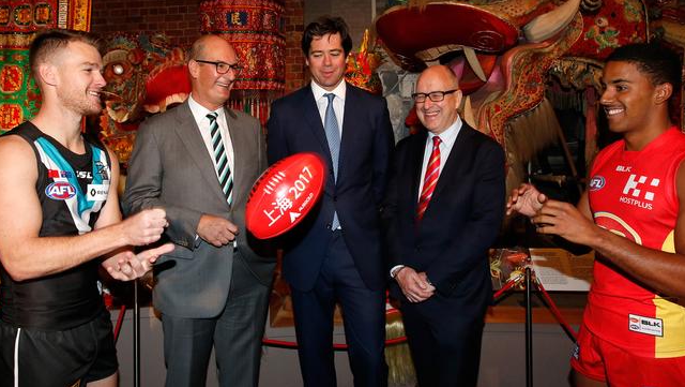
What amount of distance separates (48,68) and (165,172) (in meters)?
0.58

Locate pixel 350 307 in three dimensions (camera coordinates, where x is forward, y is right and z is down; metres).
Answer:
(2.35, 0.03, 0.46)

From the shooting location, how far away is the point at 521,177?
3684 mm

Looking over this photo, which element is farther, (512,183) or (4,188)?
(512,183)

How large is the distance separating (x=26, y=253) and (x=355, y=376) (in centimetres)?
135

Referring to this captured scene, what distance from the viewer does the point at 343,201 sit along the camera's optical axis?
2.31 m

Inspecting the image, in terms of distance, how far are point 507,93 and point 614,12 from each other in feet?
2.81

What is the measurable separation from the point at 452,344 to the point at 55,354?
135cm

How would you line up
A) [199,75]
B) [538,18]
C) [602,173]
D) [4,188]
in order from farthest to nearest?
[538,18] → [199,75] → [602,173] → [4,188]

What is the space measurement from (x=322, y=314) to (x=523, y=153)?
6.30ft

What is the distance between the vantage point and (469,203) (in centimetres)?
223

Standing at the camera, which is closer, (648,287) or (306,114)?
(648,287)

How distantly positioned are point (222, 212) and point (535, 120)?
7.53 ft

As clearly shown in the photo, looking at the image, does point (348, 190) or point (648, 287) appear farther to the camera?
point (348, 190)

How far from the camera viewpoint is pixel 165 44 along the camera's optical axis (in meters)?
4.28

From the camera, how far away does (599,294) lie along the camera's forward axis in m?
1.91

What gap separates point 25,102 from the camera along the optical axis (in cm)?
321

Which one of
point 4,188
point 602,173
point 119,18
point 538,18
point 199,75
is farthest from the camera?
point 119,18

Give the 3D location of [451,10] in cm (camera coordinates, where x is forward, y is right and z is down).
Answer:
(318, 60, -100)

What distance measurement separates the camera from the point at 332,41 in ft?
7.69

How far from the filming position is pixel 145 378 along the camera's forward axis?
319 cm

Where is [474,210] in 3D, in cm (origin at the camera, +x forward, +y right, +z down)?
(222, 51, 7)

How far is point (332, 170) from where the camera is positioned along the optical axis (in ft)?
7.67
